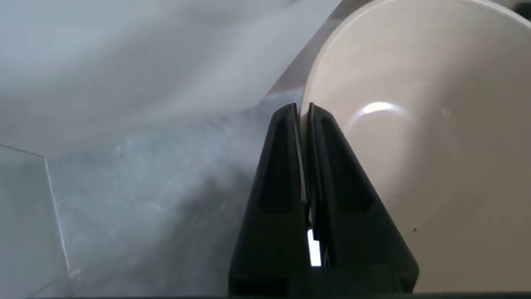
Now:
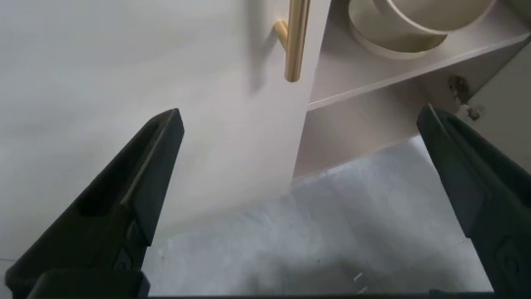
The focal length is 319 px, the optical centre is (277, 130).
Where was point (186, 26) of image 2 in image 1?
out of view
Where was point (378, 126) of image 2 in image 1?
hidden
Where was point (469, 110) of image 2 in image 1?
hidden
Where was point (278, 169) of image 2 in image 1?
[263, 81]
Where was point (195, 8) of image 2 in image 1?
out of view
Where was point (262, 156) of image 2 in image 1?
[259, 67]
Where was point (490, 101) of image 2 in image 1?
hidden
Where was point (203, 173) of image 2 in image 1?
[203, 74]
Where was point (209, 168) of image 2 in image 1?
[211, 70]
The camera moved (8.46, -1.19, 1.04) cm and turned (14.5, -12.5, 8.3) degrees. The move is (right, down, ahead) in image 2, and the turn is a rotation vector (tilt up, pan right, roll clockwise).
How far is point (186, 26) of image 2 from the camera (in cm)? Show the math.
Same point in image 1: out of view, so can't triangulate
Depth by eye ≈ 18.9 cm
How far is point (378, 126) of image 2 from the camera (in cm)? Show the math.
Same point in image 1: hidden, so can't triangulate
Depth by eye ≈ 70.0 cm
